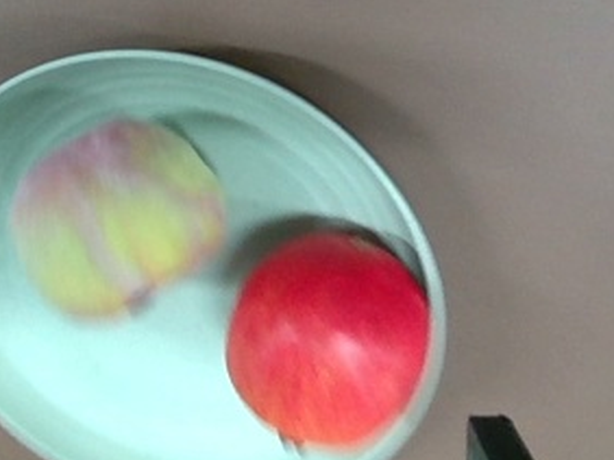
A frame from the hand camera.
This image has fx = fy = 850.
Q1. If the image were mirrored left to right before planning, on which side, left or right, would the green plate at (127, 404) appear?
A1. Right

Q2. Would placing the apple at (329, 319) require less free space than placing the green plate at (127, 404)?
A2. Yes

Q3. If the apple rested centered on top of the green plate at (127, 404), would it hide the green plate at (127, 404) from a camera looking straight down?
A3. No

